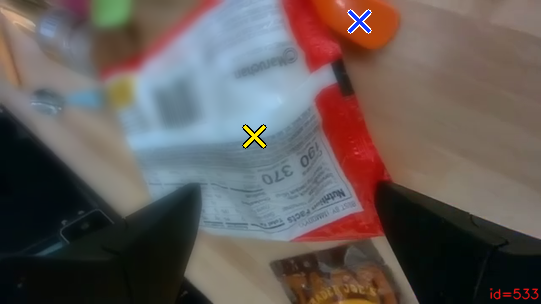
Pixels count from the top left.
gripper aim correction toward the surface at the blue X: Right 2 cm, up 6 cm
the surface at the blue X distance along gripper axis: 2 cm
